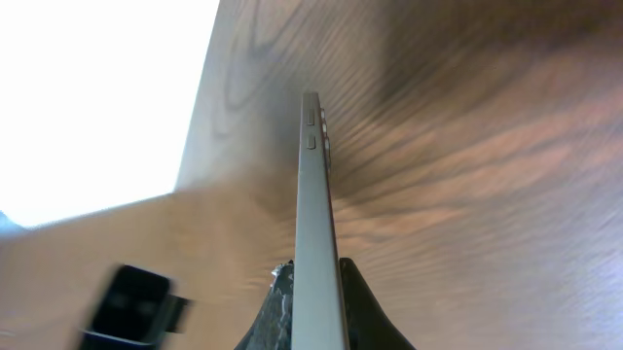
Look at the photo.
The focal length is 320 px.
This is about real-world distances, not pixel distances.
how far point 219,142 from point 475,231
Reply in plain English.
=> From point 219,142 to point 475,231 it is 41.4 centimetres.
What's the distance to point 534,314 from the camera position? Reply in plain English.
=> The z-distance from the camera to point 534,314 is 17.4 centimetres.
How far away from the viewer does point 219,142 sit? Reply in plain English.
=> Looking through the camera, point 219,142 is about 51.3 centimetres away.
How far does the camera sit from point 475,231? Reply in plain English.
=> In this image, the depth of point 475,231 is roughly 19.2 centimetres.
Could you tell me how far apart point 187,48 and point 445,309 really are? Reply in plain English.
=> The distance of point 187,48 from point 445,309 is about 46.6 centimetres.
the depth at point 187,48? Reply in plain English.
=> By my estimate, point 187,48 is 46.7 centimetres from the camera.
